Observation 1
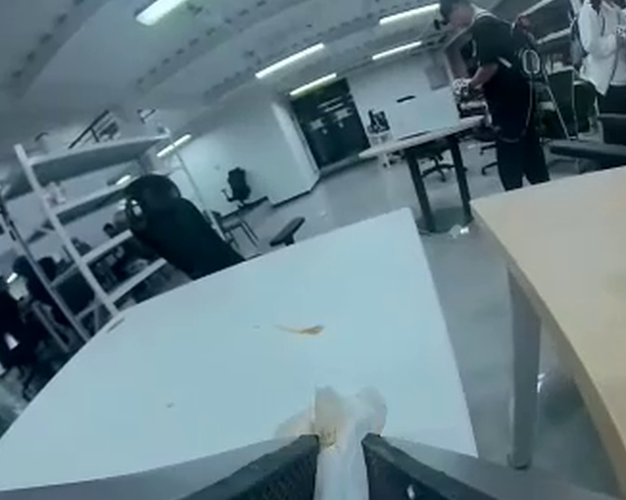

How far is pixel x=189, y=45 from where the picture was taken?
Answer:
347.1 cm.
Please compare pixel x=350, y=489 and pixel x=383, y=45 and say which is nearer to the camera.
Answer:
Pixel x=350, y=489.
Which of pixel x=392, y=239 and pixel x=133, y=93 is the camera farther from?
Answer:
Pixel x=133, y=93.
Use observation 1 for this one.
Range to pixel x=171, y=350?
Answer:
35.1 cm.
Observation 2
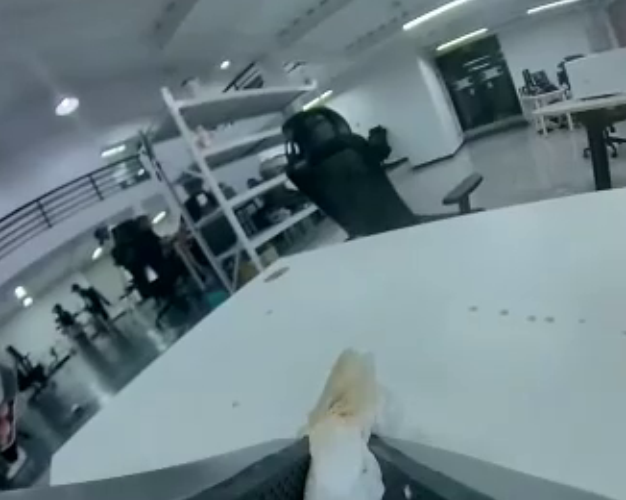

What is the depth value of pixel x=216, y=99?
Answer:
231.6 cm.
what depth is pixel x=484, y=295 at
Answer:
21.0 cm.
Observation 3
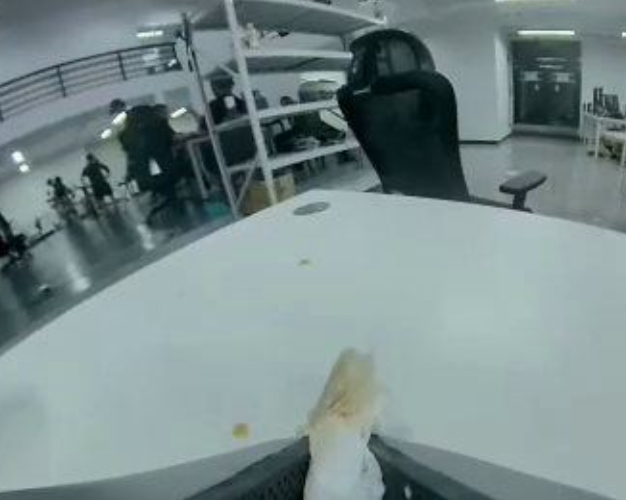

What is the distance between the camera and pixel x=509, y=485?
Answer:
8.2 cm.
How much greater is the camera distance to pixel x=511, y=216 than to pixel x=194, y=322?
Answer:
5.9 cm.
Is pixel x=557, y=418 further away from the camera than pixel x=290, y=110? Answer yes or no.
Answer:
No.
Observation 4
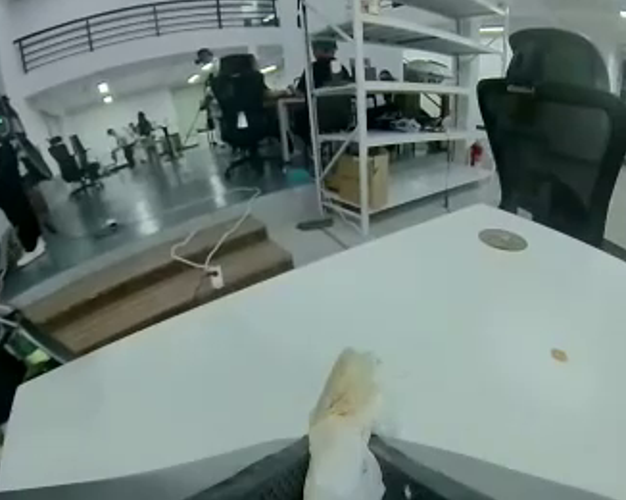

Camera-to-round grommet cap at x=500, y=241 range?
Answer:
29.5 cm.
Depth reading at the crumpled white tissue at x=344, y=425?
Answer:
8.9 cm.
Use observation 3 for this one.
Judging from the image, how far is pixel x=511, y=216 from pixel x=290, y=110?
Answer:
213.1 cm.
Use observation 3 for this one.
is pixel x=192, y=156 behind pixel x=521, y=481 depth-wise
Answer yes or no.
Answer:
Yes.
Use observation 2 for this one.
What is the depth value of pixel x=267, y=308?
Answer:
42.9 cm.
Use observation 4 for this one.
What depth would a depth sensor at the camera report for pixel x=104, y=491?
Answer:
11.8 cm.
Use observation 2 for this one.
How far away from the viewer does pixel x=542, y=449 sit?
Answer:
8.8 cm.
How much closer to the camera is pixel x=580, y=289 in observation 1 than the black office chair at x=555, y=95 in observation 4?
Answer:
35.3 cm.
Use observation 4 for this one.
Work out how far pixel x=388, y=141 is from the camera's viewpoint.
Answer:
202.9 cm.
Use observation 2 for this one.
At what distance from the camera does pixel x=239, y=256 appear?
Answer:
243.7 cm.
